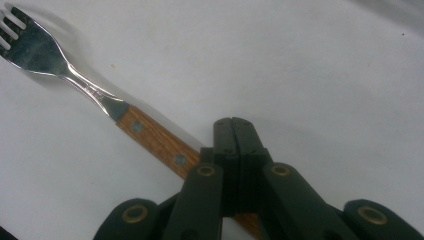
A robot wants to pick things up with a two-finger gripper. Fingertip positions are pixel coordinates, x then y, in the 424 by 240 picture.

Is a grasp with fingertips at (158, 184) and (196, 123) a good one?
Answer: Yes

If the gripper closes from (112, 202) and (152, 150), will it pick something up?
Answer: No

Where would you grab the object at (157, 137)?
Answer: [[126, 157], [168, 102]]

